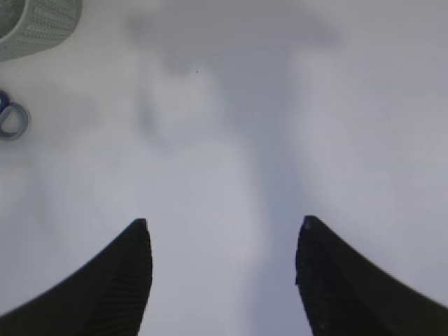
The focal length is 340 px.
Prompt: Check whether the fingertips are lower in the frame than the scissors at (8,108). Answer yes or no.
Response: Yes

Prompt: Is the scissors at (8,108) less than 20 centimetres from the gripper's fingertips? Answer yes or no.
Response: No

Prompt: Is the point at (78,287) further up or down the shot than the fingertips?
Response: Down

